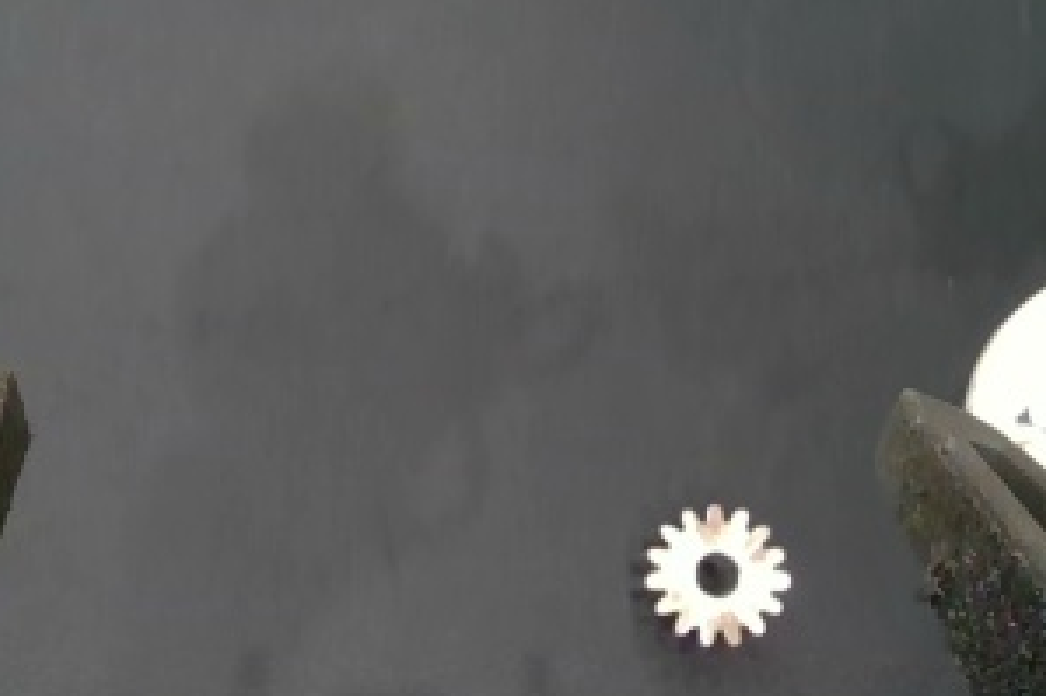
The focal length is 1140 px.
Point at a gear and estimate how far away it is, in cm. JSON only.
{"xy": [715, 599], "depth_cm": 41.6}
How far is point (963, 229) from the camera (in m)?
0.454
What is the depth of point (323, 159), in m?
0.466
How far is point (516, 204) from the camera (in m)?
0.461
